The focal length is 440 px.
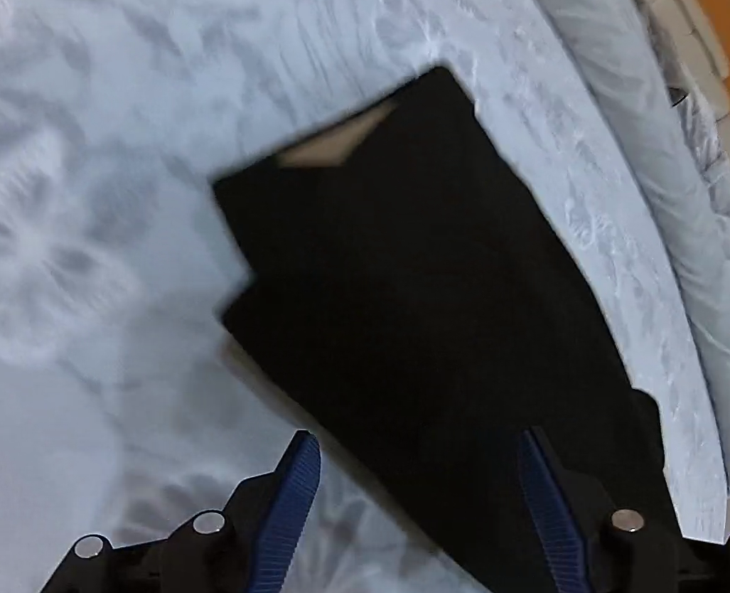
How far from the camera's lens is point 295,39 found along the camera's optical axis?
21.2 centimetres

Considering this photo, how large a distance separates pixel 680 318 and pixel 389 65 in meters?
0.833

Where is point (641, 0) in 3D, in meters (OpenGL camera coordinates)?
(0.752, 0.880, -0.852)

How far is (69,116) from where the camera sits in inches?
4.94

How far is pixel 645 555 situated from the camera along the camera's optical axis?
54mm

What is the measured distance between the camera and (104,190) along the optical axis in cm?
13.1

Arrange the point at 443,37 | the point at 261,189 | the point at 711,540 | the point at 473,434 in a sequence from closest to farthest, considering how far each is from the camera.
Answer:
the point at 261,189 → the point at 473,434 → the point at 443,37 → the point at 711,540

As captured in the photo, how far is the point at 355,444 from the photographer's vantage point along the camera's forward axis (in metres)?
0.170

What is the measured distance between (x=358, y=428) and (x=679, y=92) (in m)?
1.381

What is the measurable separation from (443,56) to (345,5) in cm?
10.6

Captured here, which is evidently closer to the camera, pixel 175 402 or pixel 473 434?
pixel 175 402

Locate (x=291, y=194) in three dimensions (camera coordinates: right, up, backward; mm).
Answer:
(-30, 41, -172)

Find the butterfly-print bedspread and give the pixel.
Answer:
(29, 216)

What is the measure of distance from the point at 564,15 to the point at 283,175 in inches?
34.64

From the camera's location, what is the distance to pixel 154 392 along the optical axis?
0.127m

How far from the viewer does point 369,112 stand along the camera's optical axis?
0.728 ft

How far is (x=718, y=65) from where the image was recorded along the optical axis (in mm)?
1158

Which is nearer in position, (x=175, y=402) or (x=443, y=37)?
(x=175, y=402)
